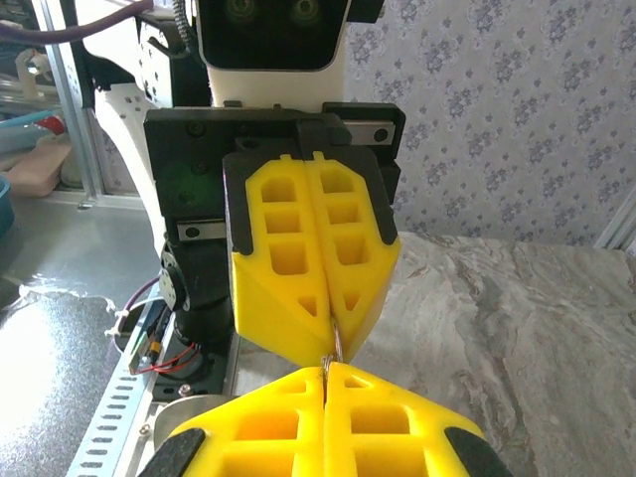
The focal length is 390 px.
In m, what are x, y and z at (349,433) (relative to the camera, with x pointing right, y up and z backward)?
(0.005, -0.032, -0.063)

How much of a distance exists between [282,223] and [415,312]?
470 millimetres

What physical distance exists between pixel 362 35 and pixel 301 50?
523 millimetres

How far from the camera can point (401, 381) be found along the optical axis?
0.454 m

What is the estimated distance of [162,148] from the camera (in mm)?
135

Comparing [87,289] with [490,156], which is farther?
[490,156]

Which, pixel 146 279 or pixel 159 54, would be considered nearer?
pixel 159 54

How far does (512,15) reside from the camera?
566 millimetres

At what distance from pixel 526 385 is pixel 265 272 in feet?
1.581

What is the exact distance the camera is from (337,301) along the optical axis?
10.4cm

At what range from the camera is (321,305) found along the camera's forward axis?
0.338ft

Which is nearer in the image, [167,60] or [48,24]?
[167,60]

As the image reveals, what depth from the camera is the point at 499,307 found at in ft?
1.896

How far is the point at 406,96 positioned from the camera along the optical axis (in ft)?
2.067

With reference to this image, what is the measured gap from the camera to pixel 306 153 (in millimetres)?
129

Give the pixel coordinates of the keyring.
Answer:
[337,343]

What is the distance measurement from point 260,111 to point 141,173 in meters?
0.320

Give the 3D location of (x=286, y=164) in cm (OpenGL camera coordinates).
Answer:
(-1.1, 2.4, -12.5)
